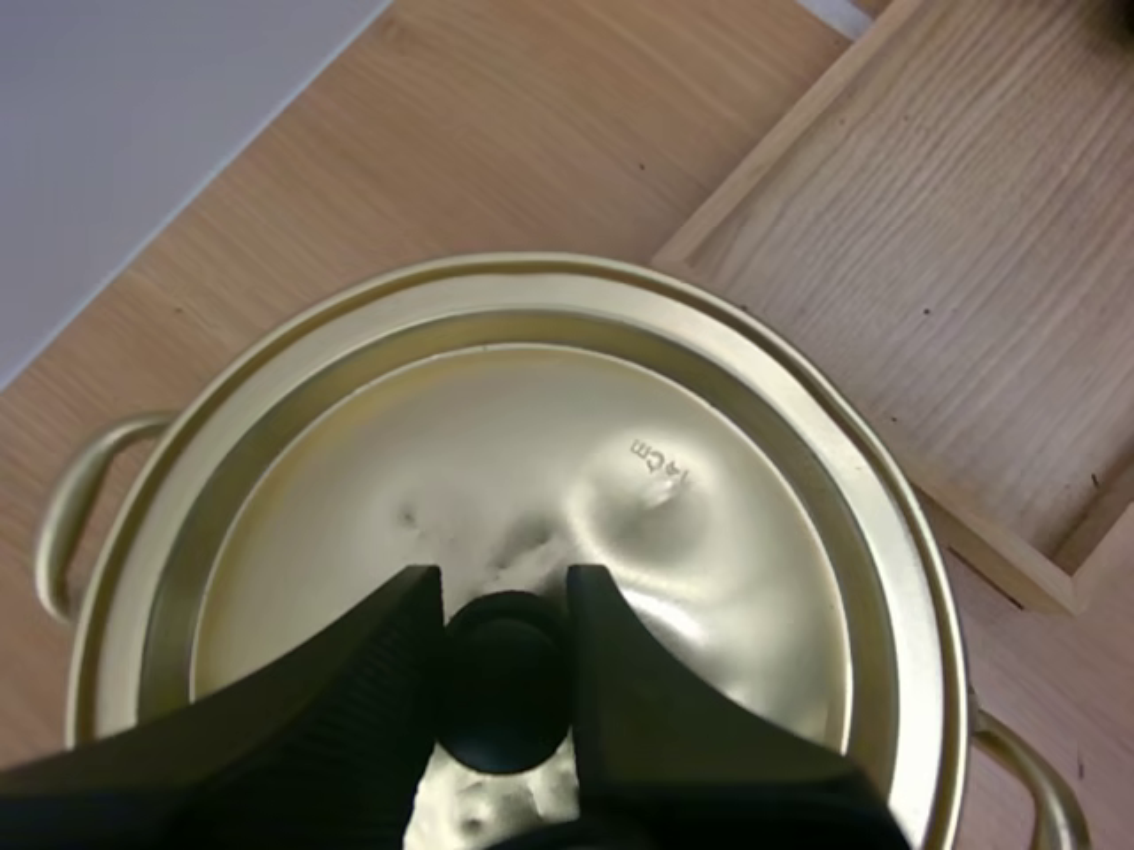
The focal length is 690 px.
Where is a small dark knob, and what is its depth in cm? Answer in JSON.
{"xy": [505, 693], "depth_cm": 11.6}
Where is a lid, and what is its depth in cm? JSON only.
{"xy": [534, 480], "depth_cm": 14.6}
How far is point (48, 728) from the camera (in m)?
0.220
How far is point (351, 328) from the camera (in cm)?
14.2
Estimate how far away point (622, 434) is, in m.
0.146
